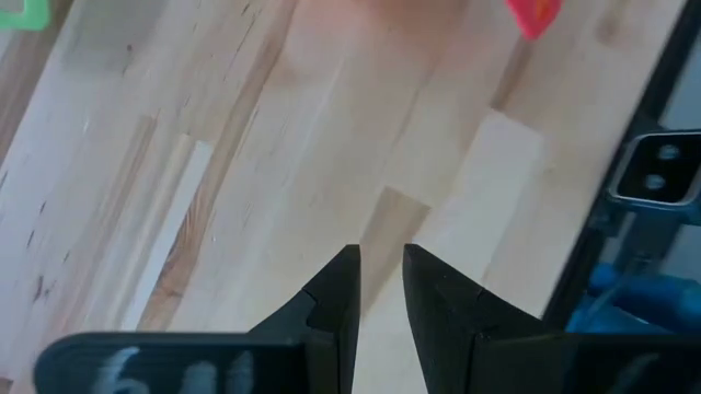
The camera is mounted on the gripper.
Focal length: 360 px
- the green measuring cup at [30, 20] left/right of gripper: left
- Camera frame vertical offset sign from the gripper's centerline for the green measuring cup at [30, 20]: up
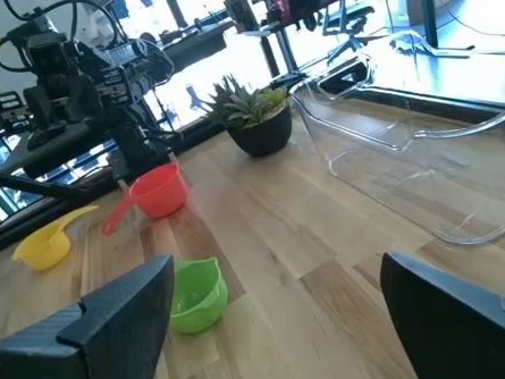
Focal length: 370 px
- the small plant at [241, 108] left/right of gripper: left
